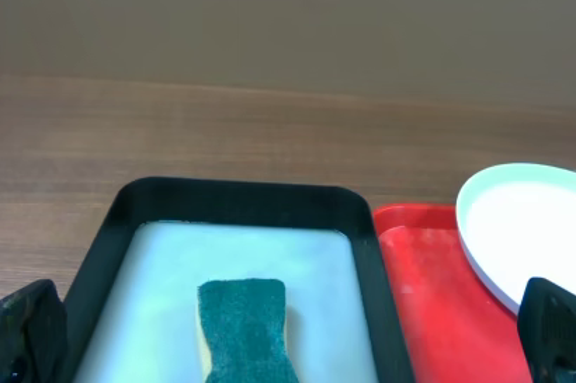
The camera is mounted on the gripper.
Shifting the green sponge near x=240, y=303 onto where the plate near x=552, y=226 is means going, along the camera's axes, 249 millimetres right, 23 millimetres up and 118 millimetres forward.
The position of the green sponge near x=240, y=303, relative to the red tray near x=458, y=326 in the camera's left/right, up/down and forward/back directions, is 139 millimetres left, 27 millimetres up and 34 millimetres back.
